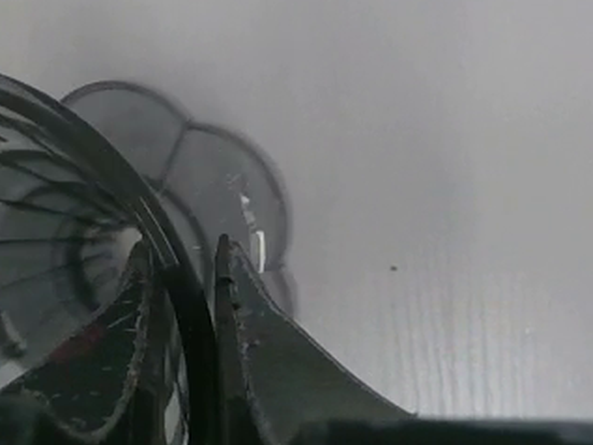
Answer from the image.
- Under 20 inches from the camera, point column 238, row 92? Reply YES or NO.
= YES
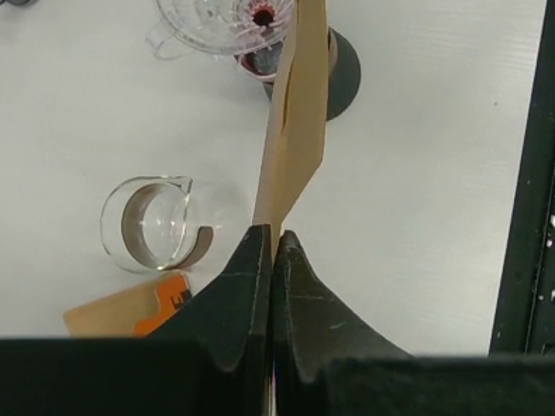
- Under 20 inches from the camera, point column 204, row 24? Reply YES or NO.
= YES
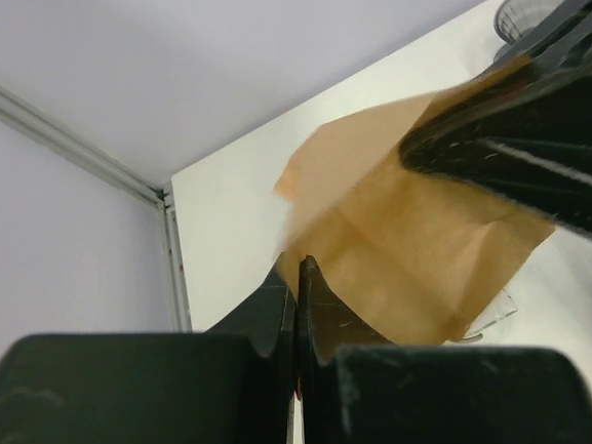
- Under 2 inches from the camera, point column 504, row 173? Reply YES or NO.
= NO
